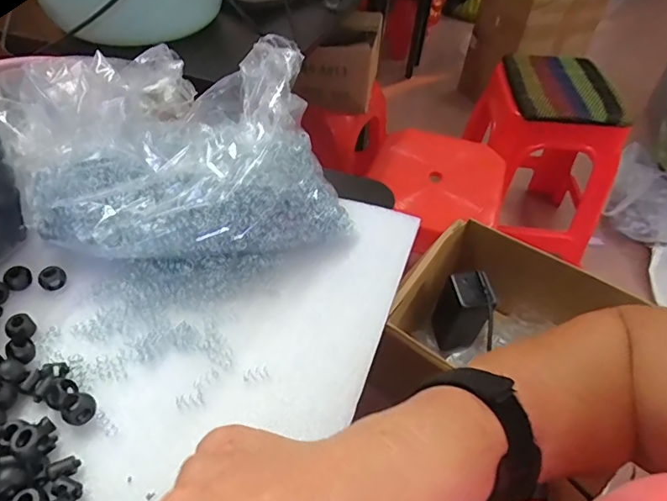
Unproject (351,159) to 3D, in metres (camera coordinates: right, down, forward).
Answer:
(0.042, -0.216, 1.130)

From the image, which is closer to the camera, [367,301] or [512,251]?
[367,301]

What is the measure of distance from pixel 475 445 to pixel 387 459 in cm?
4.6

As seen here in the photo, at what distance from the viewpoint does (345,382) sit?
309 mm

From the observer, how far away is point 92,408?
0.28 metres

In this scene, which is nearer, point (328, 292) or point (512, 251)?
point (328, 292)

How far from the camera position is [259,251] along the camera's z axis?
1.179ft

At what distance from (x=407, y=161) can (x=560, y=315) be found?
0.41m

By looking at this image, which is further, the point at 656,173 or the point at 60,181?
the point at 656,173

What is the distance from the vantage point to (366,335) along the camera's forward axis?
1.104 ft

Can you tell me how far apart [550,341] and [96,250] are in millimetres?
309

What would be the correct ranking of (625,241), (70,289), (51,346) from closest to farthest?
(51,346)
(70,289)
(625,241)

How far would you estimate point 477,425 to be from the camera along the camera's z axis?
224 millimetres

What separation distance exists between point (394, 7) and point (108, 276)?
1.99 metres

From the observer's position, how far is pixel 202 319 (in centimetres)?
32.9

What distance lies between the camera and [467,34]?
6.699ft

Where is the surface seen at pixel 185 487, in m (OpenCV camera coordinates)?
(-0.058, 0.093, 0.187)

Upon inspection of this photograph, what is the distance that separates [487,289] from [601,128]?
68.7cm

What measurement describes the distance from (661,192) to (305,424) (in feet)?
5.29

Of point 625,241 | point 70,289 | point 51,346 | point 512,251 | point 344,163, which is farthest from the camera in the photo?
point 625,241

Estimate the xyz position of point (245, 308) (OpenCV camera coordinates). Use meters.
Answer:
(-0.063, 0.042, 0.339)

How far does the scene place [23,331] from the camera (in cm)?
30.9

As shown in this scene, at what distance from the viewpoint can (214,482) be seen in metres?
0.19
